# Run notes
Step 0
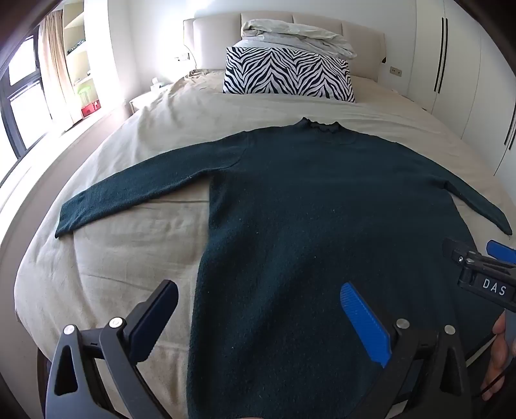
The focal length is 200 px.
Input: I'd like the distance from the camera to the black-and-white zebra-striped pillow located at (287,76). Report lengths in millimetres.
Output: Approx. 732 mm
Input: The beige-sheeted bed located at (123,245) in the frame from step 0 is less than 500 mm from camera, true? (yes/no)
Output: Yes
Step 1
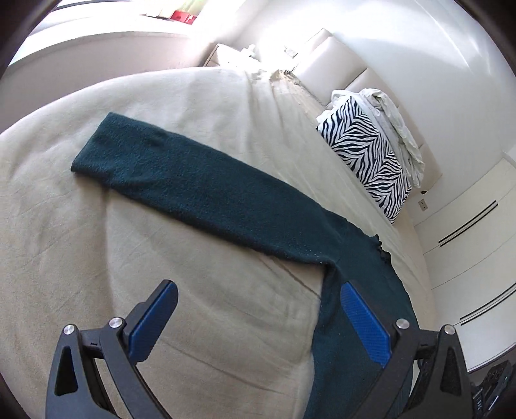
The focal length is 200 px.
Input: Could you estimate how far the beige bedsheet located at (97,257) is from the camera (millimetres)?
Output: Approx. 120 mm
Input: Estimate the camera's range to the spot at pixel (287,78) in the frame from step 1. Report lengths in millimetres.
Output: Approx. 1259 mm
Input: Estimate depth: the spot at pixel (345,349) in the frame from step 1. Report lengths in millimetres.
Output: Approx. 232 mm
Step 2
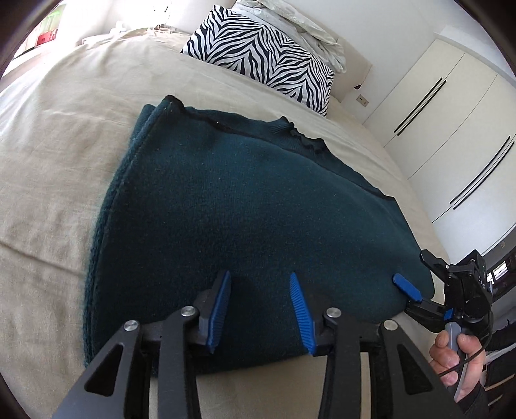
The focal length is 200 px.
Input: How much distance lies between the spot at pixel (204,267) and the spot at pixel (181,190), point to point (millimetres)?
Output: Approx. 61 mm
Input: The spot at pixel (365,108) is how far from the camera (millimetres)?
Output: Approx. 1967 mm
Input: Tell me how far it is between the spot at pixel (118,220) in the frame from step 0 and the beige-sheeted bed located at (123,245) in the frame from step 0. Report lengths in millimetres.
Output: Approx. 60 mm
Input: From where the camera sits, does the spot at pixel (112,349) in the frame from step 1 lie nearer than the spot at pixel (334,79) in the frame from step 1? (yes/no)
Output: Yes
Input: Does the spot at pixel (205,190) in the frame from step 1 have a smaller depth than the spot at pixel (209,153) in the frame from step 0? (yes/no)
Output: Yes
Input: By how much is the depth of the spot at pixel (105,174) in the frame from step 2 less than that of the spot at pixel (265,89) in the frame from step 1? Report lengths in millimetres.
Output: 503 mm
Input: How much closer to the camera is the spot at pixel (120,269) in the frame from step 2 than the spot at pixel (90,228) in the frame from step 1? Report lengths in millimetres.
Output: 35 mm
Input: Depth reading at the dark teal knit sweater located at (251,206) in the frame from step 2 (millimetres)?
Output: Approx. 167 mm
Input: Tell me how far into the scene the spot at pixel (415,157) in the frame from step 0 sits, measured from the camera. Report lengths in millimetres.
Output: Approx. 407 mm
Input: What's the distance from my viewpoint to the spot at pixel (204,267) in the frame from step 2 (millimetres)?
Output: Approx. 120 mm
